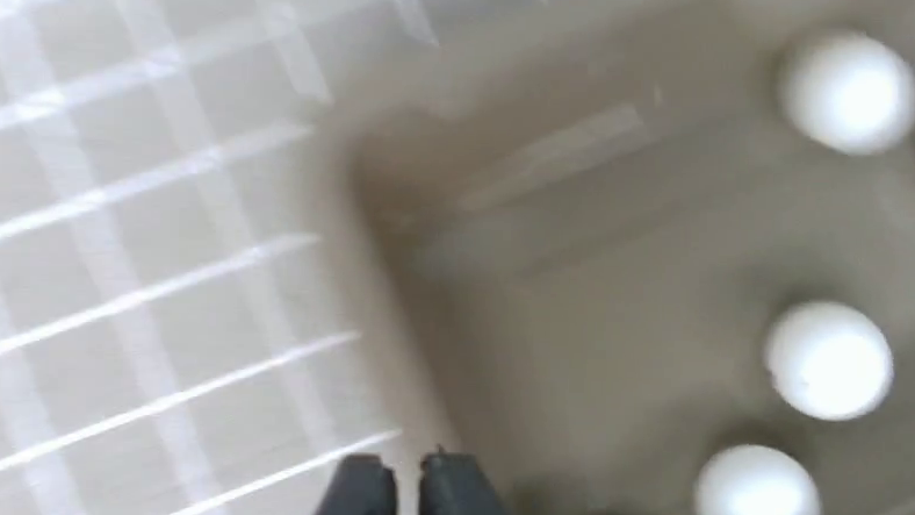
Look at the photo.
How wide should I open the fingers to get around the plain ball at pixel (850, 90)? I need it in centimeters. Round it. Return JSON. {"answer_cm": 4}
